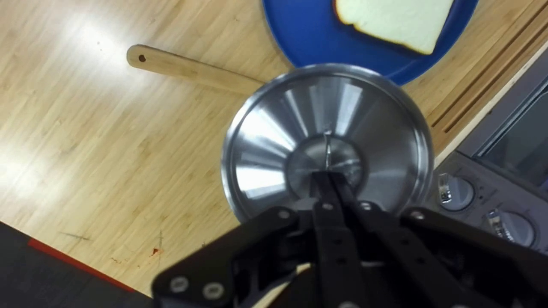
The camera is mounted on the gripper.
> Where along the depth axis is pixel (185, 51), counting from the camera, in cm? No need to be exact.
34 cm
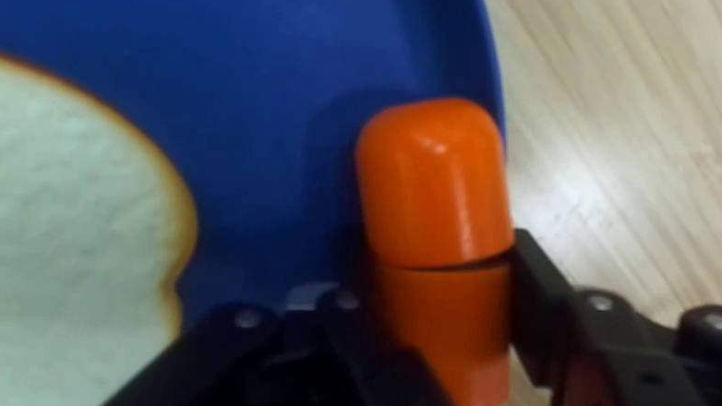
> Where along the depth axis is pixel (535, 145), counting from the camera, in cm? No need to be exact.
18 cm
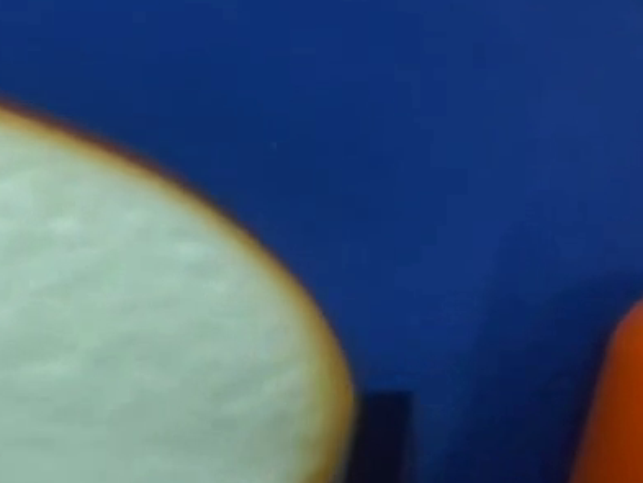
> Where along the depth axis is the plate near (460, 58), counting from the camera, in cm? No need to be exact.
17 cm
